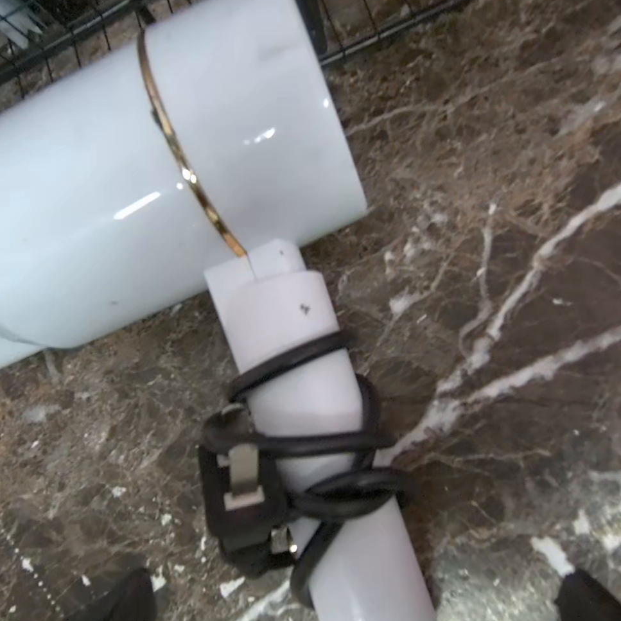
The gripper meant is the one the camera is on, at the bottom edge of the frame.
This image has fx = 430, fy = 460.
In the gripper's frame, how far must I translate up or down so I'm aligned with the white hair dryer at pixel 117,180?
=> Up 74 mm.
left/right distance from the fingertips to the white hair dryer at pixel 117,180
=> Left 61 mm.
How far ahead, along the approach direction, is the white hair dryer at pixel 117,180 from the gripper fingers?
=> 52 mm.
